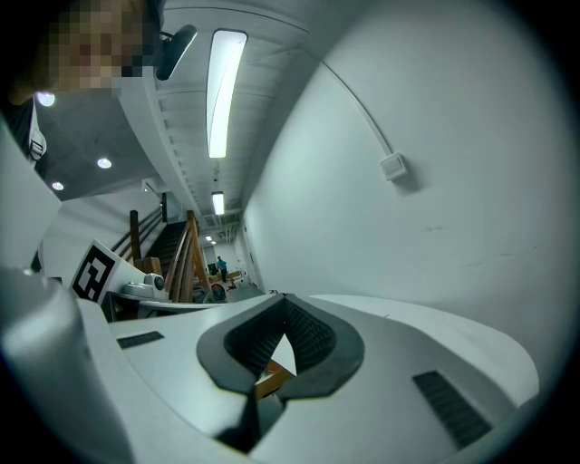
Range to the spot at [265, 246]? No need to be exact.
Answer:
229 centimetres
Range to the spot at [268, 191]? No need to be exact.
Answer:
167 centimetres
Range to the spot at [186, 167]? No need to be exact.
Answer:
166 centimetres
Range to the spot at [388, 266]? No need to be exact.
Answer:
55 centimetres
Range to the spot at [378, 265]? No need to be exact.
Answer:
60 centimetres
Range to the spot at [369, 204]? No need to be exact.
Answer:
59 centimetres
